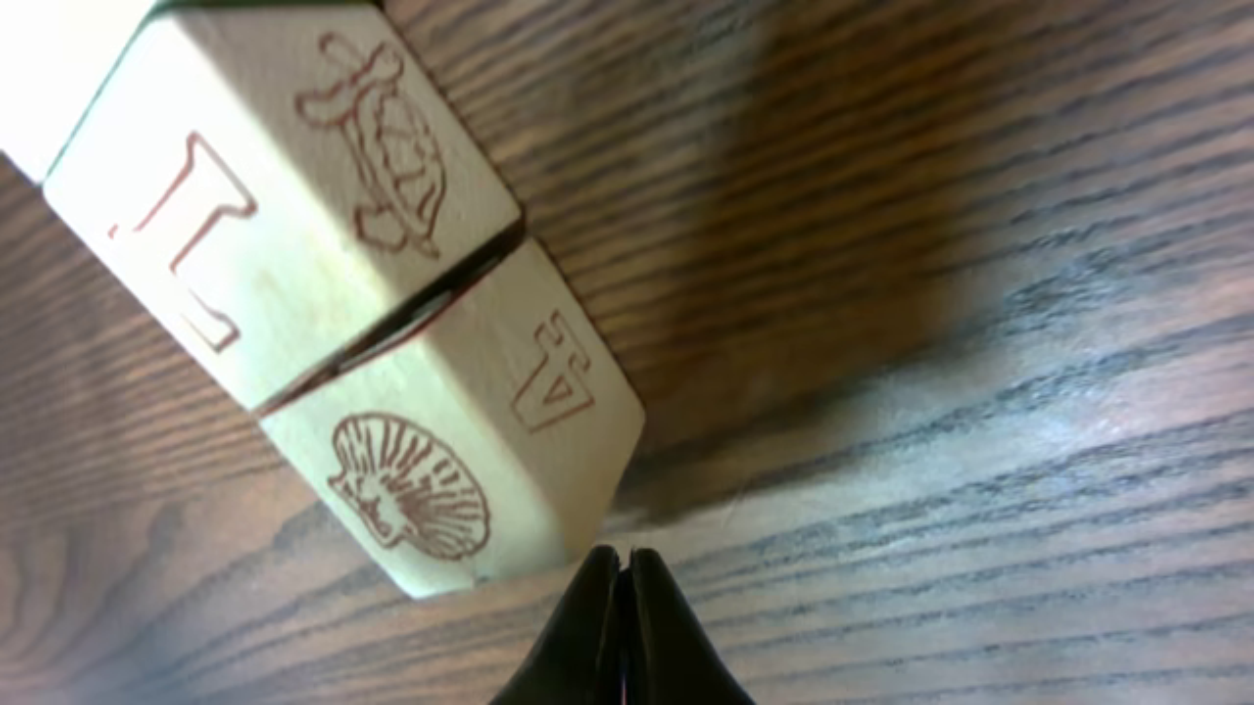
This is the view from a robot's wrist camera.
If the gripper fingers can only open to 2 cm, is the pale block near 459,447 too wide to fit between them?
(A) No
(B) Yes
B
Which direction must the brown shell drawing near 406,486 be moved, horizontally, to be centred in the photograph?
(A) right
(B) left
A
